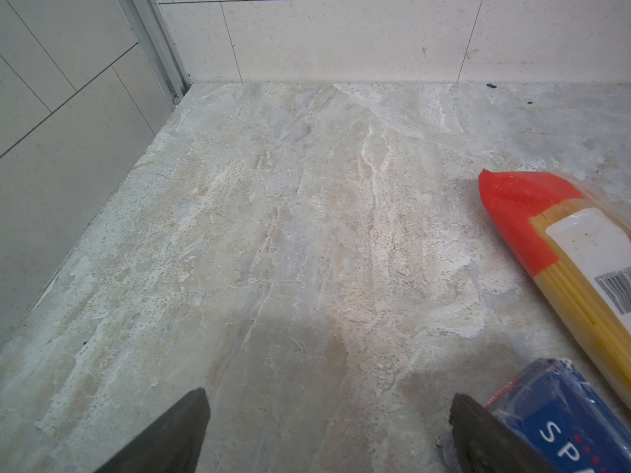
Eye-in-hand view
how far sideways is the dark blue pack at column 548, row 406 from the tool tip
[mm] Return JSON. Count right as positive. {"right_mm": 97}
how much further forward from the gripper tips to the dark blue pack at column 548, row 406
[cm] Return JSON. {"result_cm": 1.3}
